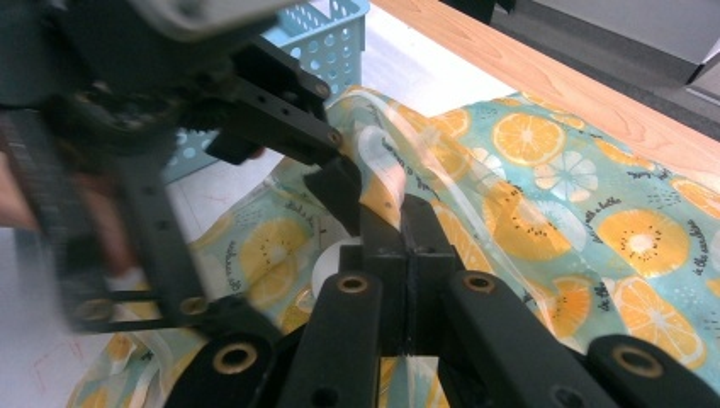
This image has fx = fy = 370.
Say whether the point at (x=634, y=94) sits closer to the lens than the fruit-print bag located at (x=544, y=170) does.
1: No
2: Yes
1
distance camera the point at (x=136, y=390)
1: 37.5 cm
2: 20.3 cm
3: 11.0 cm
2
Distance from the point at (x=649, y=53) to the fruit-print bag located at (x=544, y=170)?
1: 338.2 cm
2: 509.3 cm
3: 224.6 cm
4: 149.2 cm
4
